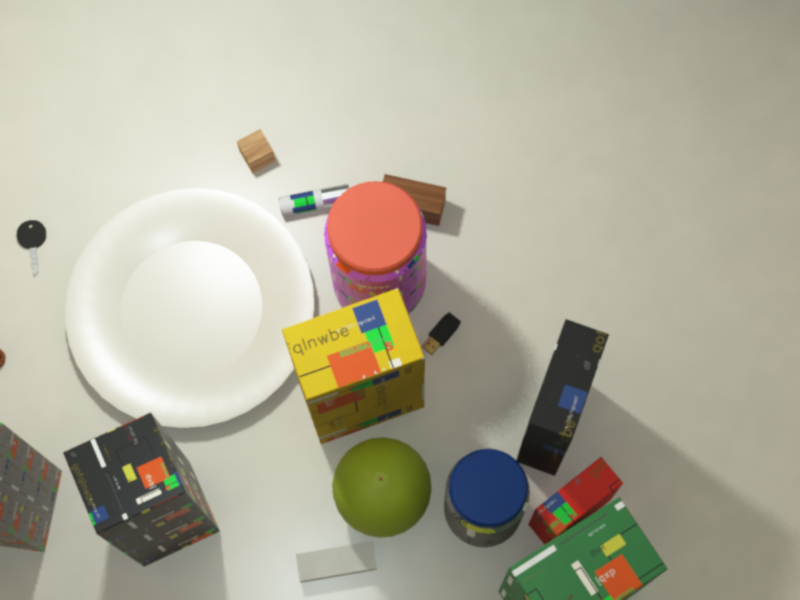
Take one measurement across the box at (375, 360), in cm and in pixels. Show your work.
Physical size ≈ 9.7 cm
Edge pixels: (300, 387), (419, 345)
Size in pixels = √((419 − 300)² + (387 − 345)²) = 126 px
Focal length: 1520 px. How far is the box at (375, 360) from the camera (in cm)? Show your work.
Depth = focal length × physical size ÷ size in pixels = 1520 × 9.7 ÷ 126 = 117.0 cm
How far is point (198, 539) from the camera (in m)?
1.299
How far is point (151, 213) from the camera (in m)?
1.382
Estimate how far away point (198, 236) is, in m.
1.382
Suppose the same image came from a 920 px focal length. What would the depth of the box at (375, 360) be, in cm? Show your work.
Depth = focal length × physical size ÷ size in pixels = 920 × 9.7 ÷ 126 = 70.8 cm
